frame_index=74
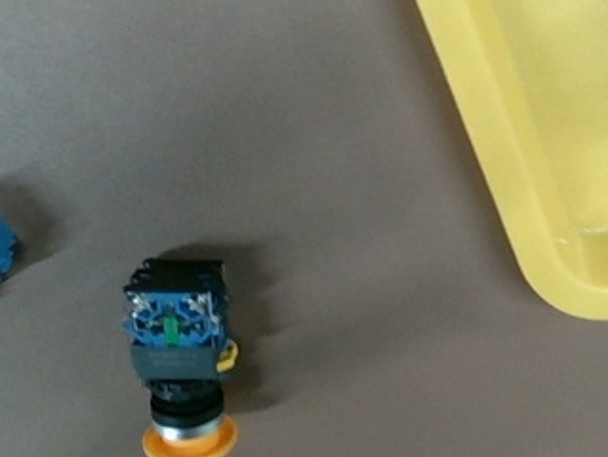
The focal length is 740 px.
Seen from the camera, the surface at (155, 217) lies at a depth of 30 cm.
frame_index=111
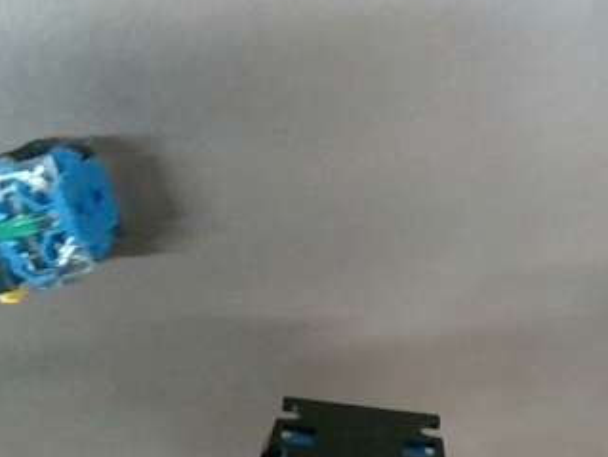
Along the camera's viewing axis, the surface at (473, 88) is 20 cm out.
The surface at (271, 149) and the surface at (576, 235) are 9 cm apart.
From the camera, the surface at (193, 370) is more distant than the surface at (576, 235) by 3 cm.
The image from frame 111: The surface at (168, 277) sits 23 cm from the camera.
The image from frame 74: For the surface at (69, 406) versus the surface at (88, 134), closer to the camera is the surface at (88, 134).
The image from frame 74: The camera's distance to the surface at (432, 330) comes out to 31 cm.
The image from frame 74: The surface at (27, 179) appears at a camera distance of 30 cm.
